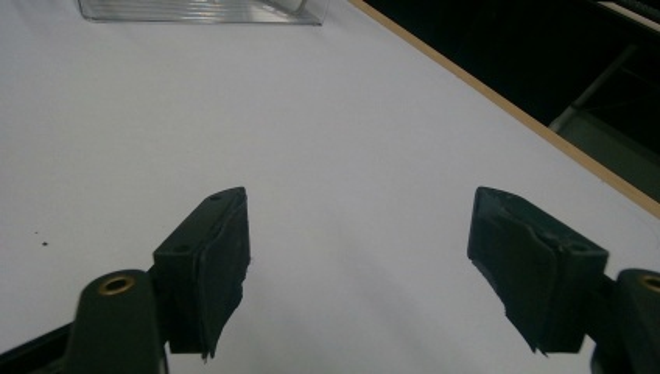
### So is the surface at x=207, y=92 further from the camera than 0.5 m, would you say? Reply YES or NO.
NO

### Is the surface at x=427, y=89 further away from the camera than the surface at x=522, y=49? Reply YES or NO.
NO

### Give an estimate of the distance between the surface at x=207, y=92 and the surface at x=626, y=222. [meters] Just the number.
0.386

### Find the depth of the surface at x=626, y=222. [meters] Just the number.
0.310

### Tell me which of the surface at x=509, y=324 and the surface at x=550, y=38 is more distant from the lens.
surface at x=550, y=38

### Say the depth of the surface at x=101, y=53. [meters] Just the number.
0.251

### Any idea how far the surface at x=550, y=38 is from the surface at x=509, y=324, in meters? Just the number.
1.862

